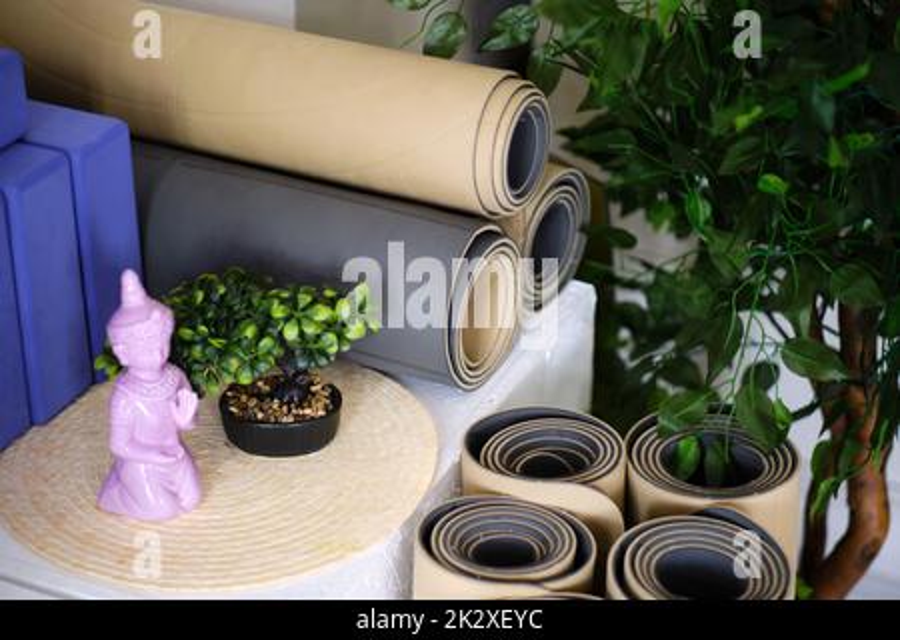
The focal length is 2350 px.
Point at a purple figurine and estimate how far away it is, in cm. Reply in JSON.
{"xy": [149, 415], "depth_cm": 169.0}
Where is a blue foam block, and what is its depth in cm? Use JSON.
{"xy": [95, 203], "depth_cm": 180.3}
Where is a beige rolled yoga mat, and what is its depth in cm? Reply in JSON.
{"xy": [699, 561], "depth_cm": 169.0}
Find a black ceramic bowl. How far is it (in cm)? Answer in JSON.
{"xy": [283, 433], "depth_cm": 178.3}
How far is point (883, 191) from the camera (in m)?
1.731
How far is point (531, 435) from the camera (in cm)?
182.5
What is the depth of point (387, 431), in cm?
184.5
